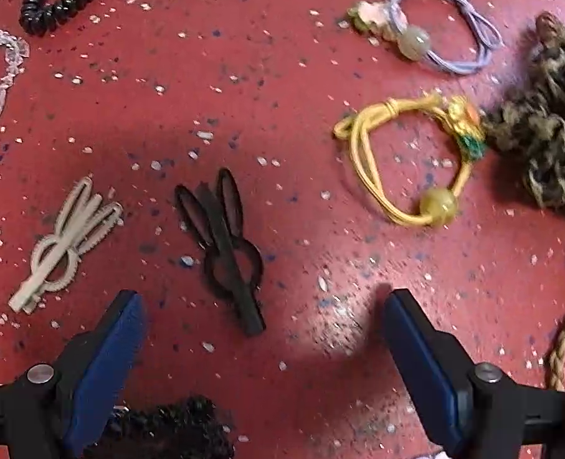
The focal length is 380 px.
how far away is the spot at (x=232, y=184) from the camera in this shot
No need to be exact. ~0.13 metres
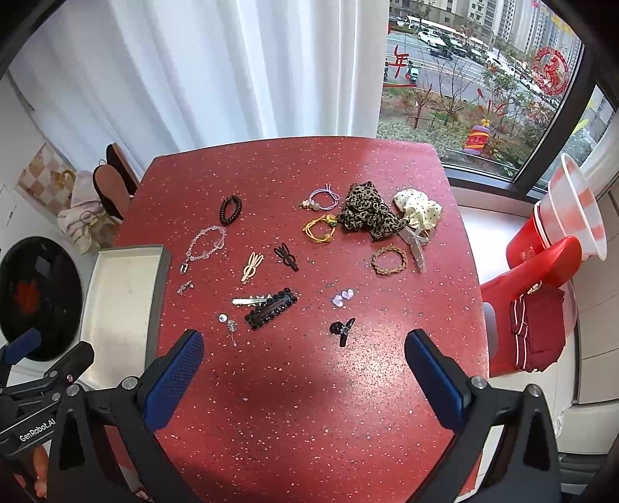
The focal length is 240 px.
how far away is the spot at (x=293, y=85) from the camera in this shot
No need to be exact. ~0.45 metres
